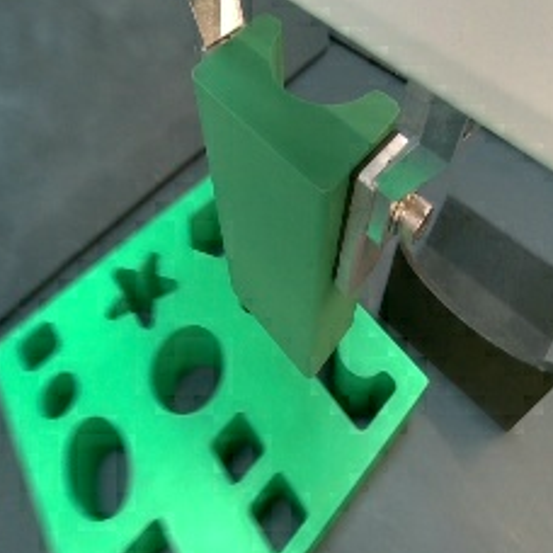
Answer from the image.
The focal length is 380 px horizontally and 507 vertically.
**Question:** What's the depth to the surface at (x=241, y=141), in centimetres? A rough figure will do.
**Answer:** Roughly 12 centimetres.

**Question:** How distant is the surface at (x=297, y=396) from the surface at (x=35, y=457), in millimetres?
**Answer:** I get 170 millimetres.

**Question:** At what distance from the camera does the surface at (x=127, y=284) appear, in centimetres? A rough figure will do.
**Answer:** I'd estimate 31 centimetres.

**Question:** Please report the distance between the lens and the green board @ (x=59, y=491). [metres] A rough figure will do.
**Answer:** 0.22 metres, roughly.

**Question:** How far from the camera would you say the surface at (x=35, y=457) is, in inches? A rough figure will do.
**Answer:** 9 inches, roughly.

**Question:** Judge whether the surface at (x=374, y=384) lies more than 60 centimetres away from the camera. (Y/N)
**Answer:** N

